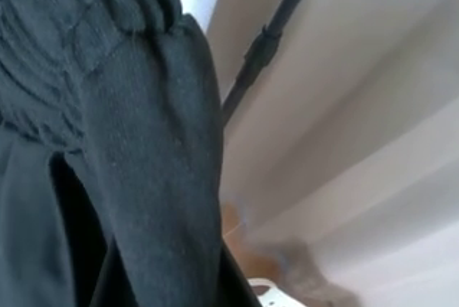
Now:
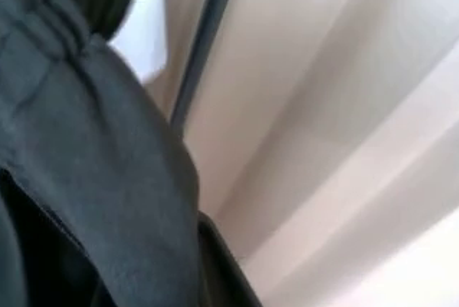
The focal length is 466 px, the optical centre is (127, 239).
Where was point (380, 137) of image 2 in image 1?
out of view
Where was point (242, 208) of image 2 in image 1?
[321, 141]
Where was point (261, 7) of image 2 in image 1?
out of view
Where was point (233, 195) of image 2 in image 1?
[317, 126]
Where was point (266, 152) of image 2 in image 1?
[363, 86]
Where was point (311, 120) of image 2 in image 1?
[418, 60]
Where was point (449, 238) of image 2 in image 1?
out of view
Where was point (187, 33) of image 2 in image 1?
out of view
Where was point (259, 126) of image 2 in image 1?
[363, 56]
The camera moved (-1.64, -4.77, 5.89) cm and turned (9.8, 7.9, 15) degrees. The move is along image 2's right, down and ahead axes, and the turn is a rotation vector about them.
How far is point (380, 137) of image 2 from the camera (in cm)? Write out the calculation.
In image 1: out of view, so can't triangulate
Depth ≈ 62.8 cm
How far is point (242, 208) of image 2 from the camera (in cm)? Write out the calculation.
In image 1: (321, 141)
Lens distortion: small
With the camera's turn undone = (321, 141) rotated by (-9.8, -7.9, -15) degrees = (226, 188)
Shift in y = 188 - 208 = -20 px
Pixels from centre = 188 - 239 = -51 px
Depth = (focal length · move down - pixels from centre · move ahead) / shift = (466 · (-4.77) - (-51) · 5.89) / (-20) = (-2222.82 - (-300.39)) / (-20) = -1922.43 / (-20) = 96.1 cm
